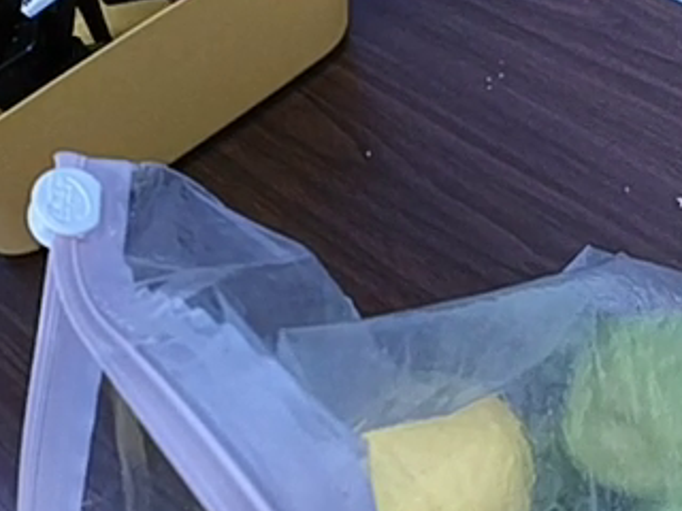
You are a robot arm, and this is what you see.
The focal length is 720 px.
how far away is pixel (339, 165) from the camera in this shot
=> Approximately 0.416 m.
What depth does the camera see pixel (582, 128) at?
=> Pixel (582, 128) sits about 0.406 m away.
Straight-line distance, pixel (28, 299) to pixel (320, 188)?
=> 0.184 m or so.
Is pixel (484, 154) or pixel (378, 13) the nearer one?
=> Should be pixel (484, 154).
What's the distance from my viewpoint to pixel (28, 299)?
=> I'd estimate 0.400 m.
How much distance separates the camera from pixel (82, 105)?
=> 0.335 m.
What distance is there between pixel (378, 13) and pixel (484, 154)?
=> The distance is about 0.141 m.
